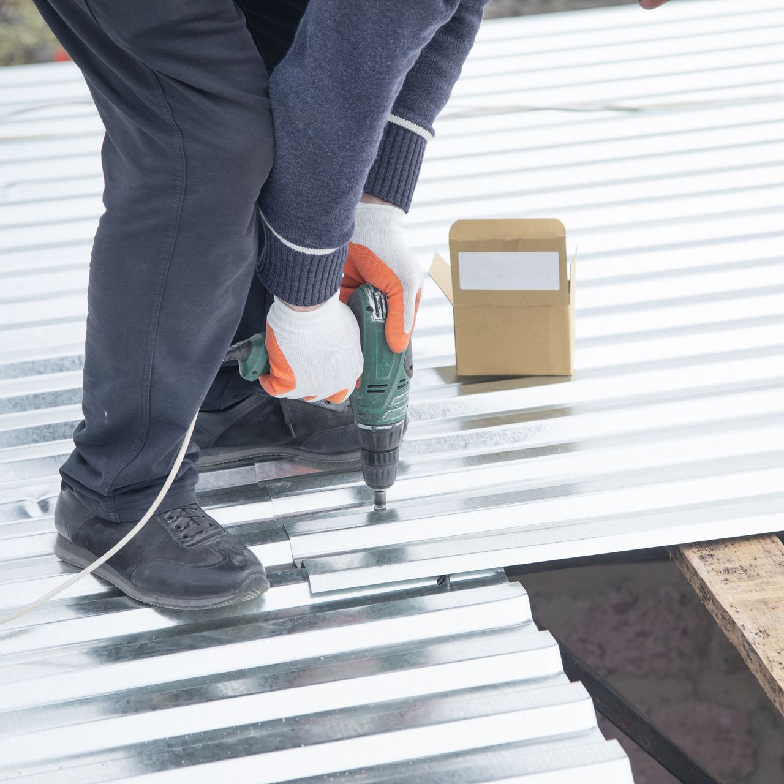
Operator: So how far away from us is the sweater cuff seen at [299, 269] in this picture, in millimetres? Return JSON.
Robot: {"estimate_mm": 1767}
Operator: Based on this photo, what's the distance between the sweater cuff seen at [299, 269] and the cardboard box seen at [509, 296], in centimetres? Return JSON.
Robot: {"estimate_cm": 50.5}
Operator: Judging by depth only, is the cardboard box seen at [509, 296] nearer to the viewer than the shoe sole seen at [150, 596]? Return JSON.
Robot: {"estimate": false}
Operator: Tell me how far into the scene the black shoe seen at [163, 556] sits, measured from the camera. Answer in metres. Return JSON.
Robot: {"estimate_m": 1.875}
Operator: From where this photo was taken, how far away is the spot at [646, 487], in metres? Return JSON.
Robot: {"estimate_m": 1.999}
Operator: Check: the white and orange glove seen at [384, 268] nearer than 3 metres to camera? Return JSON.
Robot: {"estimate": true}
